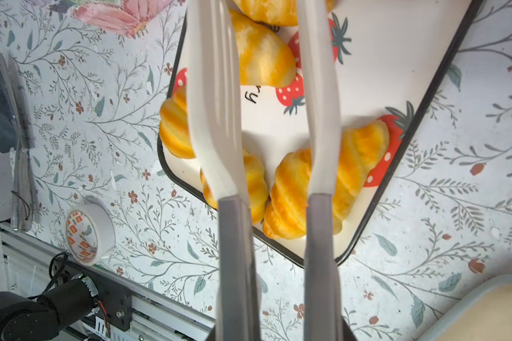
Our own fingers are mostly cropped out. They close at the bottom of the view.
- teleop check: sideways distance from claw to the glossy golden striped croissant near <265, 55>? Use cm.
= left: 1.7
- To point my fingers straight at the tray near <400, 43>, up or down in my image?
= up
- Looking down the gripper's axis, how far ahead of the tips is the glossy golden striped croissant near <265, 55>? Use cm.
= 20.4
- how far ahead of the gripper tips is the tray near <400, 43> along its axis
Use cm.
= 19.1
- For alignment with the tray near <400, 43>, is a left correction of the hand required? True or false?
= false
